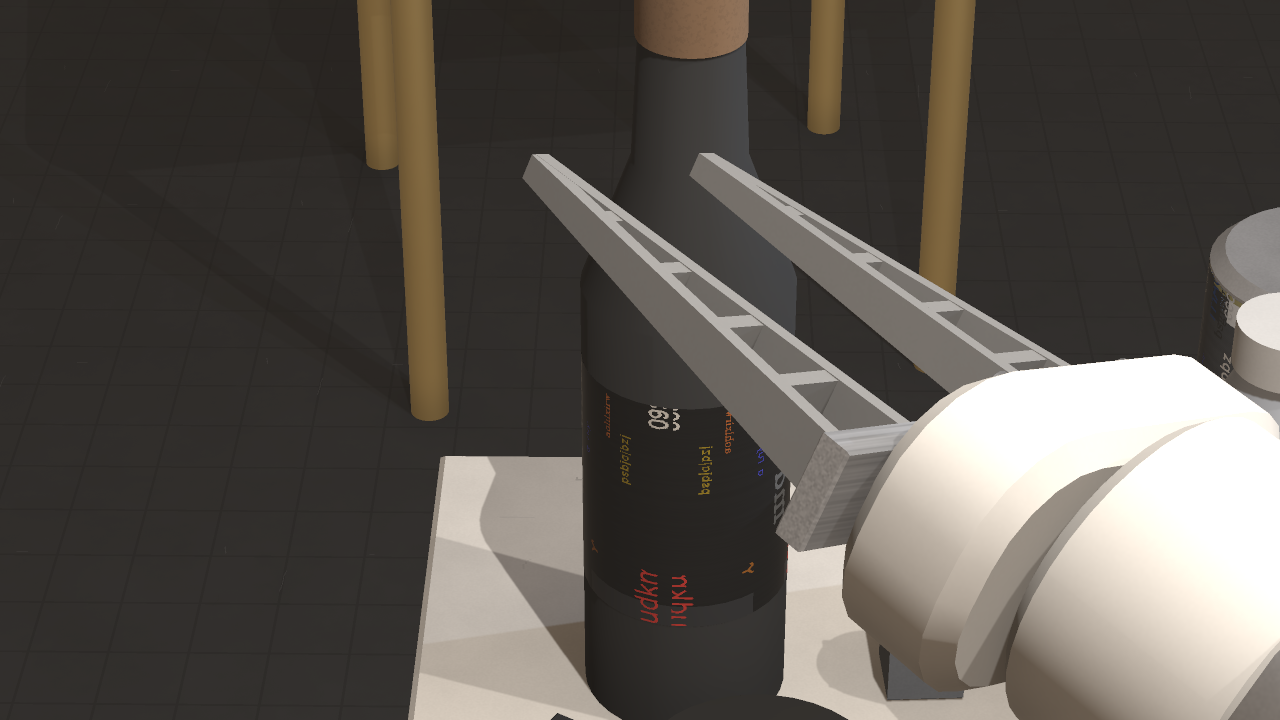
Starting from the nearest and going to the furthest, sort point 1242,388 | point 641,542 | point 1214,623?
point 1214,623
point 1242,388
point 641,542

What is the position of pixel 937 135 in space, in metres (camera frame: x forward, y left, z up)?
(2.094, -0.212, 0.160)

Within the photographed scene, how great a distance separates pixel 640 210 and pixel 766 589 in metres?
0.128

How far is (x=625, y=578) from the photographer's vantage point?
83.7 cm

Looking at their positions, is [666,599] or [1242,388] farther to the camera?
[666,599]

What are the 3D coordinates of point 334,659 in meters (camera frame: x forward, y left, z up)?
(1.918, 0.200, -0.196)

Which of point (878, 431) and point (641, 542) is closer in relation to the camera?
point (878, 431)

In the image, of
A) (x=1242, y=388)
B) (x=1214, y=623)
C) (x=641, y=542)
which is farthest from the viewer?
(x=641, y=542)

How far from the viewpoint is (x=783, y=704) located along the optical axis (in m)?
0.843

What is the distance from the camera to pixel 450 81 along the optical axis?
2.598 m

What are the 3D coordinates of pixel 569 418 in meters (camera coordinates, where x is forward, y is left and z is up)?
(2.153, 0.052, -0.043)

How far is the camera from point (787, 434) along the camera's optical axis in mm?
450

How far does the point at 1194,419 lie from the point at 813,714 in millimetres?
398

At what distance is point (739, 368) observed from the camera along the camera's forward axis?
0.460 m

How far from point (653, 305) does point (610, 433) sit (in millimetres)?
339

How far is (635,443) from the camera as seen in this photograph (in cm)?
81.0

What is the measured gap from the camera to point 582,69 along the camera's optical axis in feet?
8.587

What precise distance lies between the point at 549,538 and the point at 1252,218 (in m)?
0.244

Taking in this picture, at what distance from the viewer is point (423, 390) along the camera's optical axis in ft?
7.007

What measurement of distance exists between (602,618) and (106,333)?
1.455 meters

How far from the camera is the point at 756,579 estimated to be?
840 mm

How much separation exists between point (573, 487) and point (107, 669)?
39.75 inches
